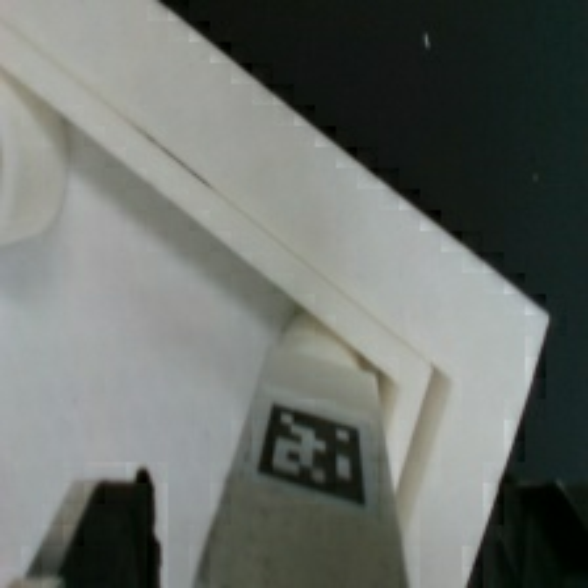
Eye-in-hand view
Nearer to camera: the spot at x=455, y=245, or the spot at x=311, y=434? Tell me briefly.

The spot at x=311, y=434, I think.

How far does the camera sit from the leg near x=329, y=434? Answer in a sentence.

The camera is 0.091 m from the leg near x=329, y=434.

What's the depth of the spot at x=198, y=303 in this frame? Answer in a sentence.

The depth is 0.148 m.

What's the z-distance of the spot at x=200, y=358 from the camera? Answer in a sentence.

The camera is 0.150 m from the spot at x=200, y=358.

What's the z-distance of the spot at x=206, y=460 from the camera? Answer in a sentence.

The spot at x=206, y=460 sits about 0.154 m away.

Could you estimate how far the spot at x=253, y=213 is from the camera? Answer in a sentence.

That's 0.117 m.

